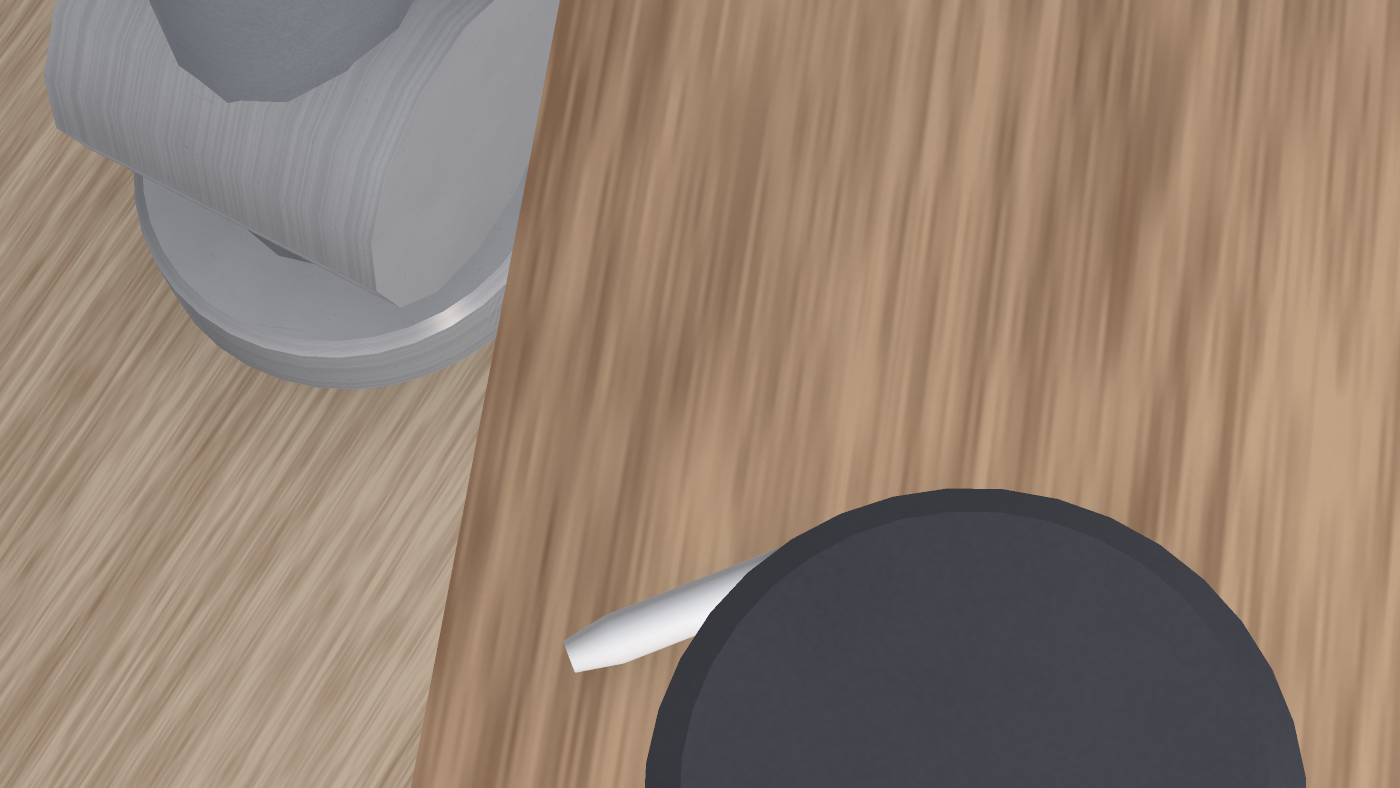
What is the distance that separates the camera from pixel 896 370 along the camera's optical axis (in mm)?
439

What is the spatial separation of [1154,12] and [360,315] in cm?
51.5

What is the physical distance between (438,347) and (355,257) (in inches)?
3.38

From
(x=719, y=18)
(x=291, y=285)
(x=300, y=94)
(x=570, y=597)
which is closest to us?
(x=570, y=597)

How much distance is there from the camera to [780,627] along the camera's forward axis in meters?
0.298

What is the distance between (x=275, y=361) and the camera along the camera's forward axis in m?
0.953

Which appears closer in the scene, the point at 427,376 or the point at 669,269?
the point at 669,269

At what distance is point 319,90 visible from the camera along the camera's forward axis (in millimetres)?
851

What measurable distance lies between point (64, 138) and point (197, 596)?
176 millimetres

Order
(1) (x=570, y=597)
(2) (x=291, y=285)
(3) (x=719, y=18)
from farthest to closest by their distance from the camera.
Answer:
(2) (x=291, y=285) > (3) (x=719, y=18) > (1) (x=570, y=597)

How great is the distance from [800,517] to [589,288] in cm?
4.9

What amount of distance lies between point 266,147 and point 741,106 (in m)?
0.425

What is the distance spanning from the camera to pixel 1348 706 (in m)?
0.415

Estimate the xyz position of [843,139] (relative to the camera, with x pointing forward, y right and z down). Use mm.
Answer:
(455, 22, -39)

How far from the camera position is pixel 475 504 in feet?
1.433

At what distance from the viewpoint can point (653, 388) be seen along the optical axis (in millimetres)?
442

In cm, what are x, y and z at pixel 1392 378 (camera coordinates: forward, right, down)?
(43.3, 10.2, -0.2)

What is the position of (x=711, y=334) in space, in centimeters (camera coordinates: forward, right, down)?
(44.4, 0.2, -0.9)

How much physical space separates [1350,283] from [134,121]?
1.701ft

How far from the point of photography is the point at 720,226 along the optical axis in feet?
1.479

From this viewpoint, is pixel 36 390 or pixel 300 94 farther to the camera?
pixel 36 390

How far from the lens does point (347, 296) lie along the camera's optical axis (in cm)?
94.4
